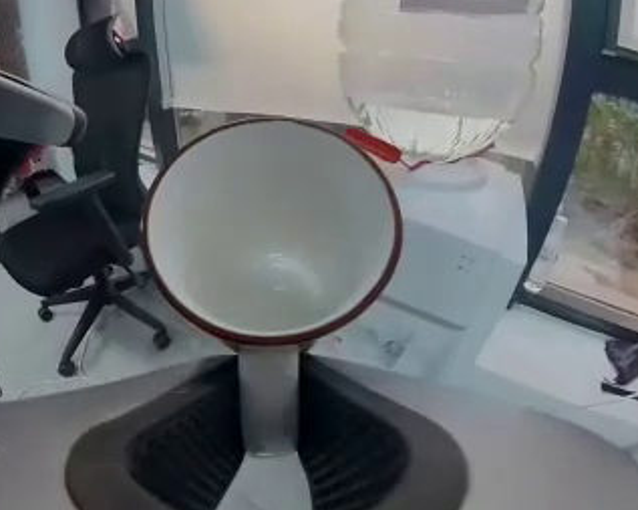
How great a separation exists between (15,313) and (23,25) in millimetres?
2572

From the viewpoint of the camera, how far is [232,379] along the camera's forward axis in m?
0.09

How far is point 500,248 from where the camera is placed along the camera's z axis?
276 mm

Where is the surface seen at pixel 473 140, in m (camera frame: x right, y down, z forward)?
(0.176, -0.123, 0.309)

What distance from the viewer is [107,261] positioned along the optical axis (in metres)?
0.85

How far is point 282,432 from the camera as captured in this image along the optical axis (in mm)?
100

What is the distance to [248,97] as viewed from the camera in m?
1.12

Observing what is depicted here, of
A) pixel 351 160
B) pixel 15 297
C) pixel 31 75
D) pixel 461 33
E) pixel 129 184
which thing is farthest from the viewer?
pixel 31 75

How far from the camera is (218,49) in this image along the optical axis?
1063 mm

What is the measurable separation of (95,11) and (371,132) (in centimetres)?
241.1

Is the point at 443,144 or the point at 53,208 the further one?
the point at 53,208

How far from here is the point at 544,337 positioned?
0.76 metres

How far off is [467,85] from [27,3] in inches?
125.79

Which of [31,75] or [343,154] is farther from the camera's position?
[31,75]

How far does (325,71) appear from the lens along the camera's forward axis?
0.90m

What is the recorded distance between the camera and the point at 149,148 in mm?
1625

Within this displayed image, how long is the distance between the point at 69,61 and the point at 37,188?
53.4 centimetres

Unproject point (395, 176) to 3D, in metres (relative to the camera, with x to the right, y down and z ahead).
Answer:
(0.094, -0.093, 0.356)

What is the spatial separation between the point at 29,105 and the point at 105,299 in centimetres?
123.4

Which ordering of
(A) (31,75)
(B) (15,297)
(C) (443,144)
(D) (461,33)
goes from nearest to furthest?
(D) (461,33)
(C) (443,144)
(B) (15,297)
(A) (31,75)

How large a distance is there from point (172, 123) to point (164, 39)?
1.515 ft

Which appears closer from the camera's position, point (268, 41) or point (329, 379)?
point (329, 379)

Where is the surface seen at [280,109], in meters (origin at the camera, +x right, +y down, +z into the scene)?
(-0.140, -0.556, 1.069)
